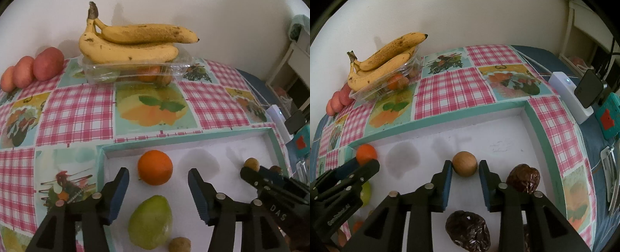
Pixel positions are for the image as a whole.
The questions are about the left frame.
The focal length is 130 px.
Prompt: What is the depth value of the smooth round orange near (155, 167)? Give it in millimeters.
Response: Around 116 millimeters.

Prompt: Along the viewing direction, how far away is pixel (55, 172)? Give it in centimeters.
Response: Around 12.1 centimeters.

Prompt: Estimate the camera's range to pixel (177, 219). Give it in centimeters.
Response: Around 11.5 centimeters.

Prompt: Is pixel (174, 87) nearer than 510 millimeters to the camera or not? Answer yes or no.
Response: Yes.

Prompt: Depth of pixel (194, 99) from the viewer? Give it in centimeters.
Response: Around 22.1 centimeters.

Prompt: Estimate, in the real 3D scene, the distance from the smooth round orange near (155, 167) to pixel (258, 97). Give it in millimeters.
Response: Around 393 millimeters.

